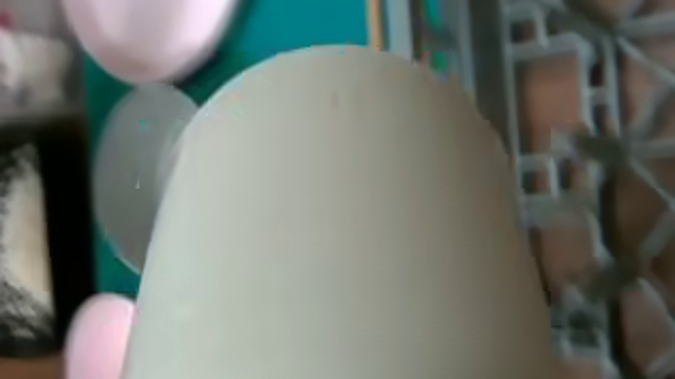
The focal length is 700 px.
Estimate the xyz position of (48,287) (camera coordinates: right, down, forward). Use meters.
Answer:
(-0.242, 0.083, 0.578)

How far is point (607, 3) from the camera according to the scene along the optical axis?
316 mm

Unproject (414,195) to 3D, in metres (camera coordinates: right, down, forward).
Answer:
(0.010, 0.001, 0.092)

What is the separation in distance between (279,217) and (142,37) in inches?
17.59

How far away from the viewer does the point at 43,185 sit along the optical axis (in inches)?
21.45

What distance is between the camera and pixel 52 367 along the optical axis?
23.14 inches

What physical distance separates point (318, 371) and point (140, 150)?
0.414 meters

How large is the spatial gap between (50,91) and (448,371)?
0.511 metres

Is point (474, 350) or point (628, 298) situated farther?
point (628, 298)

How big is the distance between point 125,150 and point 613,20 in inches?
12.11

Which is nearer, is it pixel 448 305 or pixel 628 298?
pixel 448 305

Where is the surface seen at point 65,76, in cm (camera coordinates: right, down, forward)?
(-20.5, -8.5, 53.0)

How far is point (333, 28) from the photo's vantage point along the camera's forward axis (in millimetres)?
414

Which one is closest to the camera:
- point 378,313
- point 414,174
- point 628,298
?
point 378,313

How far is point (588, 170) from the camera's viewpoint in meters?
0.314

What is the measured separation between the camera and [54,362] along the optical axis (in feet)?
1.923

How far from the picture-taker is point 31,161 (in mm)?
595

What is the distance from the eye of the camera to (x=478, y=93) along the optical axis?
0.305 metres

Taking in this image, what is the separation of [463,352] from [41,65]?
0.502 metres

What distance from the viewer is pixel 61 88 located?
0.532 m

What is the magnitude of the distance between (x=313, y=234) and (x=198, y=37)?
0.408m

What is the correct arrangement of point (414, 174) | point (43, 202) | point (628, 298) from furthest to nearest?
1. point (43, 202)
2. point (628, 298)
3. point (414, 174)

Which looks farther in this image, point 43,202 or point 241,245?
point 43,202
